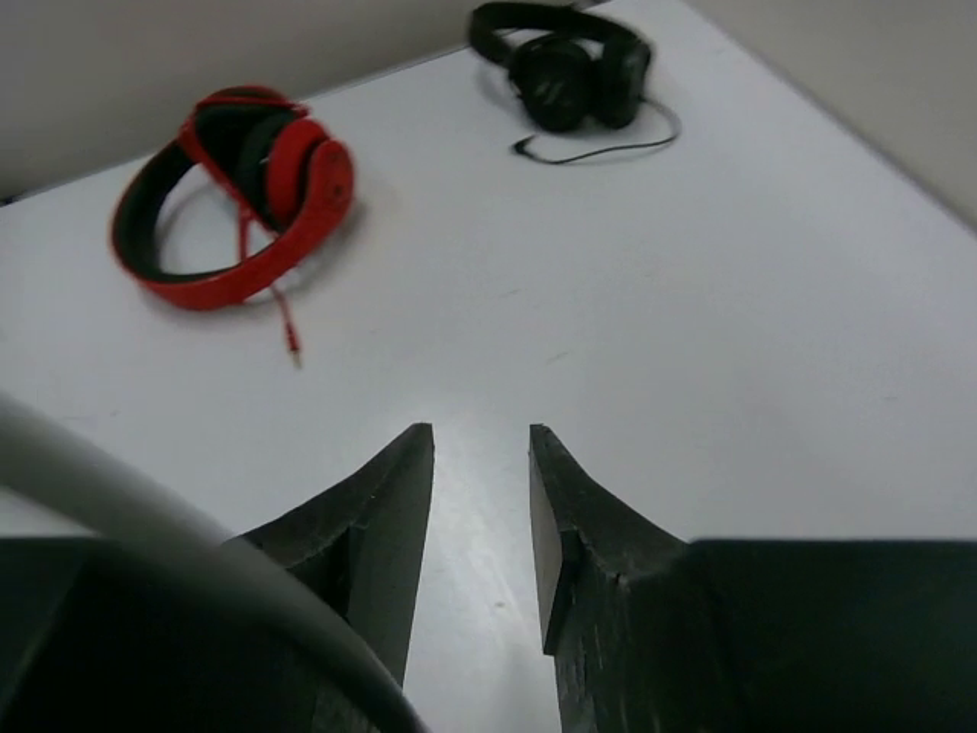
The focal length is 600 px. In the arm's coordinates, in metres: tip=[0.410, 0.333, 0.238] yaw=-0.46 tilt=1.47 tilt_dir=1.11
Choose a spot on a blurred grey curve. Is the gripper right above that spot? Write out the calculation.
Blurred grey curve: at (138, 504)
Spot straight below the gripper: (505, 614)
Offset right in the image ≈ -0.227 m
Offset up in the image ≈ 0.063 m
Image right, in the arm's axes = (cos(yaw), sin(yaw)) = (cos(-0.46), sin(-0.46)) = (0.896, -0.444)
Image up, in the arm's axes = (-sin(yaw), cos(yaw)) = (0.444, 0.896)
Move = offset right × image right + offset up × image up = -0.227 × (0.896, -0.444) + 0.063 × (0.444, 0.896) = (-0.175, 0.157) m
Goal = tip + move = (0.410, 0.333) + (-0.175, 0.157) = (0.235, 0.490) m
Length of the move = √((-0.175)² + 0.157²) = 0.235 m
Lined up (within 0.02 m)? 0.235 ≥ 0.02, so no
